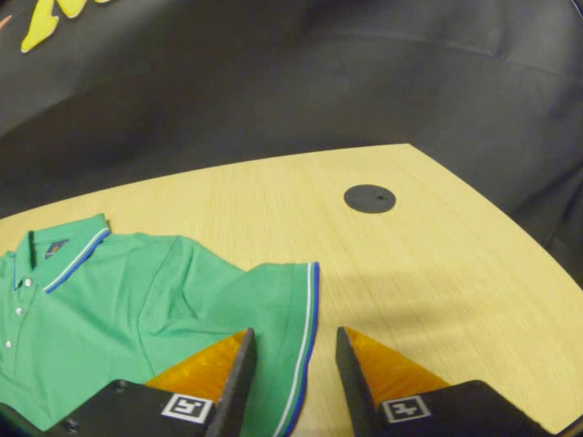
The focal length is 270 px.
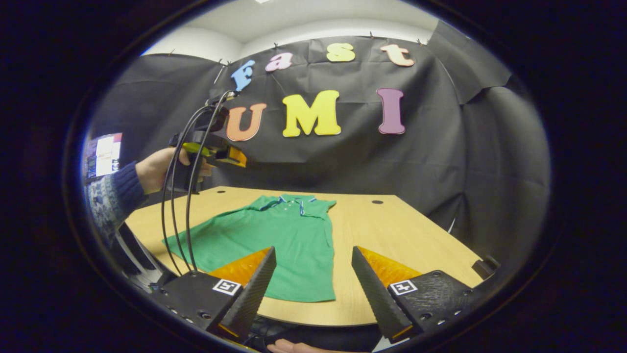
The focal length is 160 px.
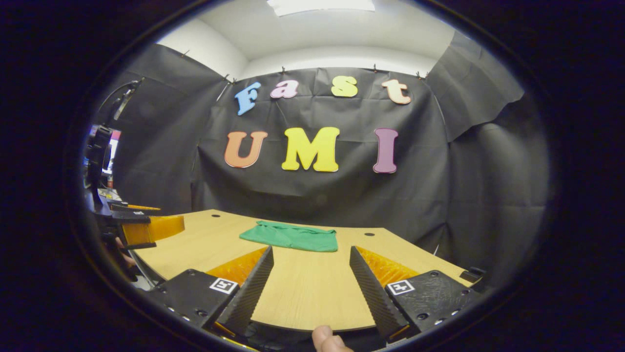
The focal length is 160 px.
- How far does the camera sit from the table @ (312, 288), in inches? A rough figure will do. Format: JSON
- {"value_in": 11}
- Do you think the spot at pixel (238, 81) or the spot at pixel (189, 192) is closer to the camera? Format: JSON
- {"value": "spot at pixel (189, 192)"}
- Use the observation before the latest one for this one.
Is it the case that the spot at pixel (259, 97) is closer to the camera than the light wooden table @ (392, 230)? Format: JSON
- {"value": false}
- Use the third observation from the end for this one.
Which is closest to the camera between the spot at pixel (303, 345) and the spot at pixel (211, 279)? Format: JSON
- {"value": "spot at pixel (303, 345)"}
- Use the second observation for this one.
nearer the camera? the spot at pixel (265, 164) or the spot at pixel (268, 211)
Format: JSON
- {"value": "spot at pixel (268, 211)"}
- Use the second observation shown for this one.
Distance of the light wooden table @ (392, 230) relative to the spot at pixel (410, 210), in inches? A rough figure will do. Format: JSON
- {"value_in": 9}
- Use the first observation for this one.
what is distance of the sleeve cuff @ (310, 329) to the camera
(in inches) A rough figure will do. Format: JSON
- {"value_in": 6}
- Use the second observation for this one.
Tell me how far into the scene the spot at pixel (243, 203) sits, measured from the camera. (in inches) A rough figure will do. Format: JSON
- {"value_in": 24}
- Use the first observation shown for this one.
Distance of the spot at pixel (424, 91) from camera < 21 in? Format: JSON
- {"value": true}
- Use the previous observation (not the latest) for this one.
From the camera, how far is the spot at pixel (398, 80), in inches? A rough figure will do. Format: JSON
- {"value_in": 25}
